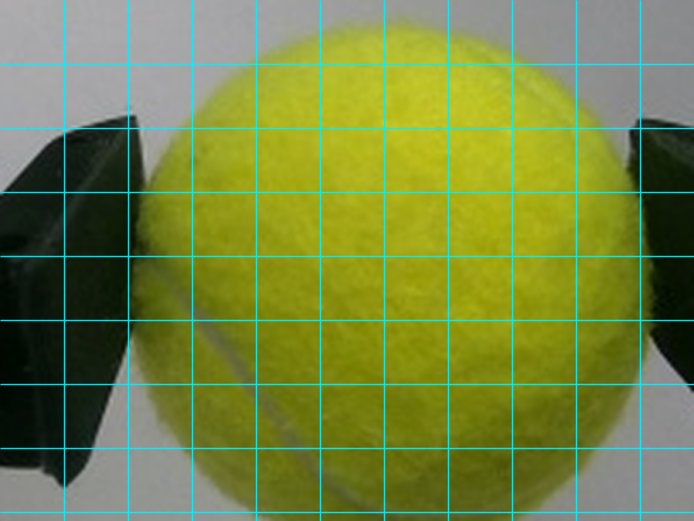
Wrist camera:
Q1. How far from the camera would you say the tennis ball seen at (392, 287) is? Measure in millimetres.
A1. 83 millimetres

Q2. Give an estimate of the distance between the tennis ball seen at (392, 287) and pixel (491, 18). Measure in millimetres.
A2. 308 millimetres

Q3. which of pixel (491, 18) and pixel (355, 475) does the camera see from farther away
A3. pixel (491, 18)

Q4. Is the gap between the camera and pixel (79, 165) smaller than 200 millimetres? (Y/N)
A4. Y

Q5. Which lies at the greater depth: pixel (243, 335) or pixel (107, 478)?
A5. pixel (107, 478)

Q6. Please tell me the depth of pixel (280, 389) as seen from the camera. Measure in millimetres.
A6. 87 millimetres

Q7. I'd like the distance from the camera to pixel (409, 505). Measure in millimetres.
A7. 88 millimetres

